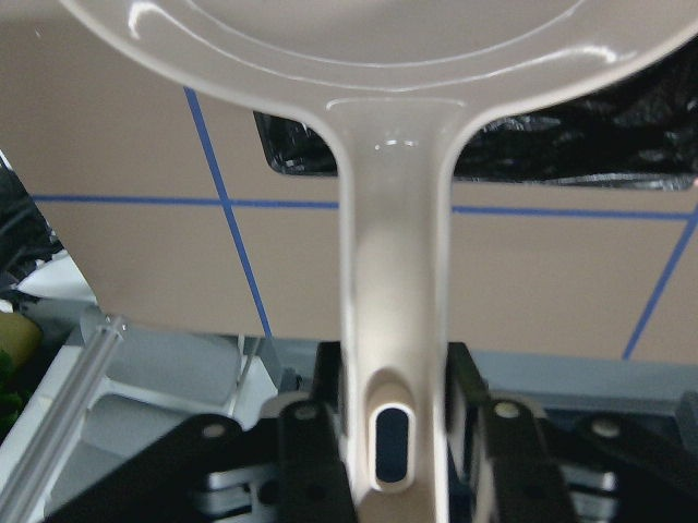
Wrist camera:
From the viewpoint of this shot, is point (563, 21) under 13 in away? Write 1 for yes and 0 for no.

1

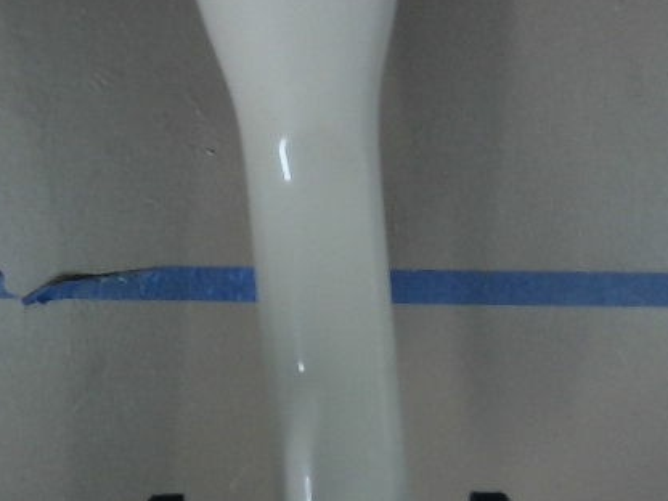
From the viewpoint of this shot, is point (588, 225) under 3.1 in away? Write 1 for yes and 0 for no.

0

